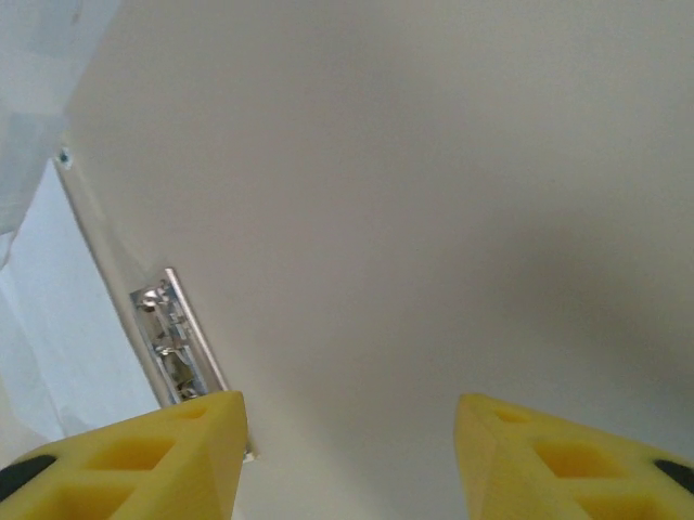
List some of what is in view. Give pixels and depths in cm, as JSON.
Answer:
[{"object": "clip", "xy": [174, 341], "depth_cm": 21.3}]

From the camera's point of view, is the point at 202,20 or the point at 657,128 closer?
the point at 657,128

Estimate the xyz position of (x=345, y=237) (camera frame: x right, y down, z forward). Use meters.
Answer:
(0.000, -0.007, 0.137)

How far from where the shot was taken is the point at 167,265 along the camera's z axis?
207 millimetres

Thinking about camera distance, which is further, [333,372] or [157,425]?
[333,372]

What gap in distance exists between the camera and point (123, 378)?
0.898 ft

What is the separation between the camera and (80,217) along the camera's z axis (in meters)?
0.254

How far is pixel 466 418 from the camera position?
0.086 meters

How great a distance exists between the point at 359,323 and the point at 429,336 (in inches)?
1.01

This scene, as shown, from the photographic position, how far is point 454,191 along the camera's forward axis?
0.112 m

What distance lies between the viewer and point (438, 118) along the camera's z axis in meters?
0.110

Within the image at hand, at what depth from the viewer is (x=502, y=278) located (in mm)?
110

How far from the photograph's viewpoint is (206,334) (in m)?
0.201

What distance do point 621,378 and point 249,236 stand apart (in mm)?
127

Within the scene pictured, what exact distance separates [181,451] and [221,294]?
123 mm

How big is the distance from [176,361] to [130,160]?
10.0 centimetres

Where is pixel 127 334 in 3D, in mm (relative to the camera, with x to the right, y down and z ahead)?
(-131, 45, 256)

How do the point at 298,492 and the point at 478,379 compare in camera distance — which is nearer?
the point at 478,379
